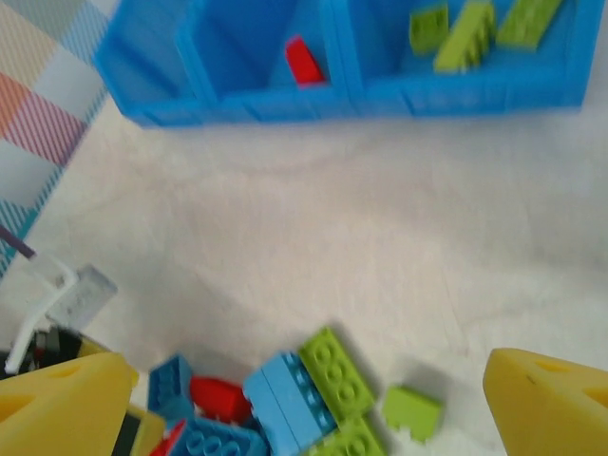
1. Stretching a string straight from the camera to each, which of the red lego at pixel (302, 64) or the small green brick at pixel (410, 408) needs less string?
the small green brick
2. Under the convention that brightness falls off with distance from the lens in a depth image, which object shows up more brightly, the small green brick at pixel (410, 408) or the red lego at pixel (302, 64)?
the small green brick
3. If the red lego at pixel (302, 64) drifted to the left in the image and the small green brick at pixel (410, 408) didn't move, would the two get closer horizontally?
no
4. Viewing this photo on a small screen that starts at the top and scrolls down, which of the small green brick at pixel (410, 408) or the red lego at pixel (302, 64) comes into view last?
the small green brick
